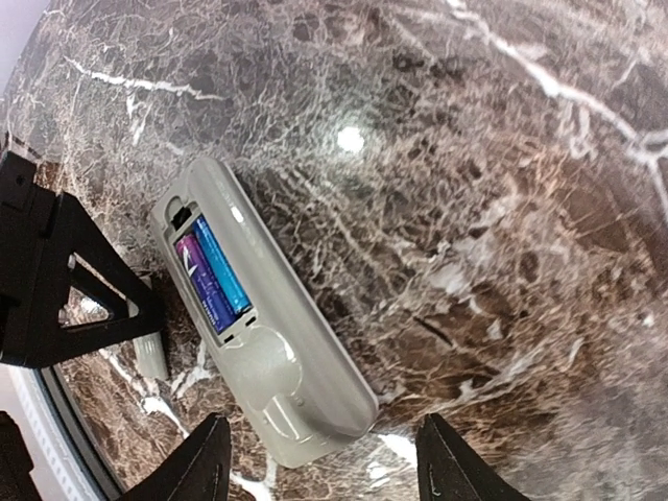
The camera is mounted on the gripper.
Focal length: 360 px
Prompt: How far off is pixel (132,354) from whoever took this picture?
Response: 7.2 inches

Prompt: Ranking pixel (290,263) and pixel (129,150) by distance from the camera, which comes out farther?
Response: pixel (129,150)

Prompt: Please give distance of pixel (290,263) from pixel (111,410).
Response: 6.7 inches

